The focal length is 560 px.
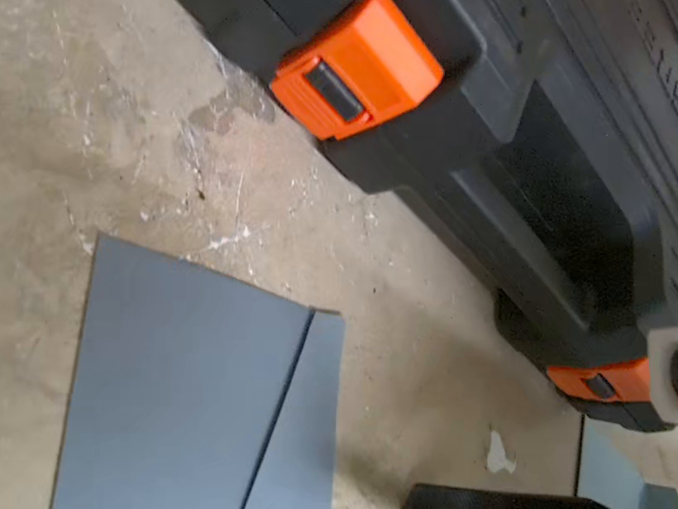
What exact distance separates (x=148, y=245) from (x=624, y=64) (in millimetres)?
247

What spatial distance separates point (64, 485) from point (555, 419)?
1.011 ft

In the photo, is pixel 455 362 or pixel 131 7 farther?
pixel 455 362

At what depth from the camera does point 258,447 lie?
7.52 inches

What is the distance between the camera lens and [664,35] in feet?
1.23

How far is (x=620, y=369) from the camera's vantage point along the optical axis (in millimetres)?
308

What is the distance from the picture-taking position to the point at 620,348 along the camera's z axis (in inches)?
11.54

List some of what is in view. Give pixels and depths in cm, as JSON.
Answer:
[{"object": "grey envelope", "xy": [189, 468], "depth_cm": 16.9}]

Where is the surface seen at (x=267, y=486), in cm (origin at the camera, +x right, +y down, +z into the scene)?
(-2.6, 7.7, 18.9)

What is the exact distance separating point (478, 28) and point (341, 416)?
0.456 feet

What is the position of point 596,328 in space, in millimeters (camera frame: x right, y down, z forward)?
(119, 35, 287)

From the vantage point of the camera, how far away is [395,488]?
0.24 metres

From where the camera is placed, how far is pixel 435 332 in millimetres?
286

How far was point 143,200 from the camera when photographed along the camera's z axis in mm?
177

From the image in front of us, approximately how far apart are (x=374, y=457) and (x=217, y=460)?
8.3 cm

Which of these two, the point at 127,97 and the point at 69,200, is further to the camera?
the point at 127,97

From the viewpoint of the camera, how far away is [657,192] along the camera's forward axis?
1.000ft
